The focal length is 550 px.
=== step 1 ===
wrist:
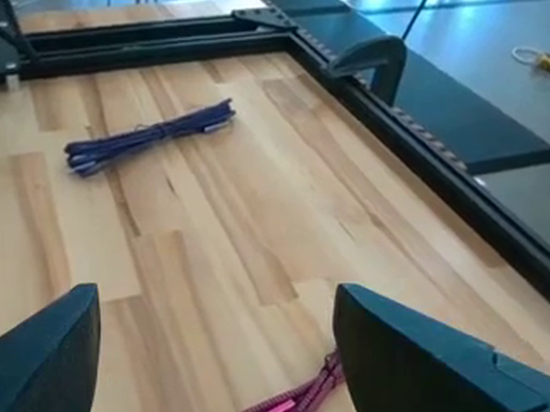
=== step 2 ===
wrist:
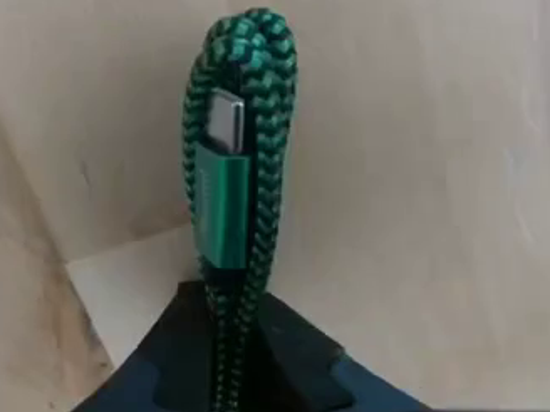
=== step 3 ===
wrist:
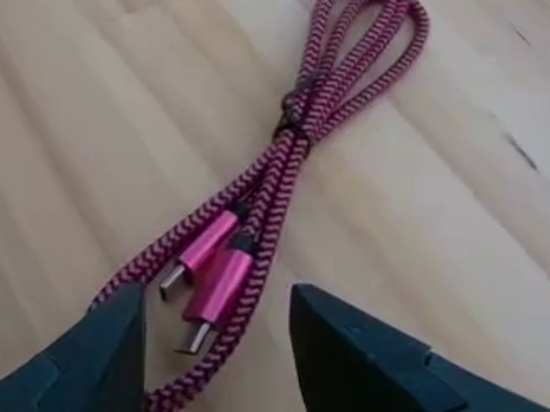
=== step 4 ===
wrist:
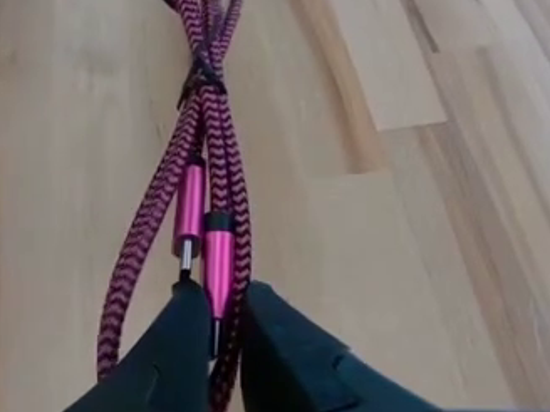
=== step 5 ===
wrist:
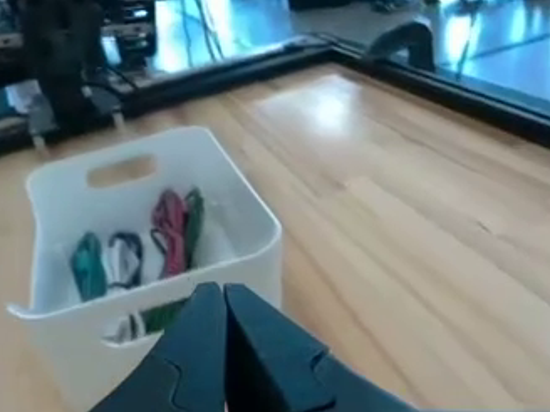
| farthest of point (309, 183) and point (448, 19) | point (448, 19) |
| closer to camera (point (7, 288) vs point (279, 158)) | point (7, 288) |
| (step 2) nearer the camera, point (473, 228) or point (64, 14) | point (64, 14) |
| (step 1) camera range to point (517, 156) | 213 centimetres |
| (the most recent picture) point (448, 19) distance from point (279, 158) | 385 centimetres |
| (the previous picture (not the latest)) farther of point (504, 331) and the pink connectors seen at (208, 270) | point (504, 331) |
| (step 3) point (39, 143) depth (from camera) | 13 centimetres |
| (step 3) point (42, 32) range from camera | 14 centimetres |
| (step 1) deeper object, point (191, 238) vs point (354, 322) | point (191, 238) |
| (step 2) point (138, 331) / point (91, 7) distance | 6 centimetres |
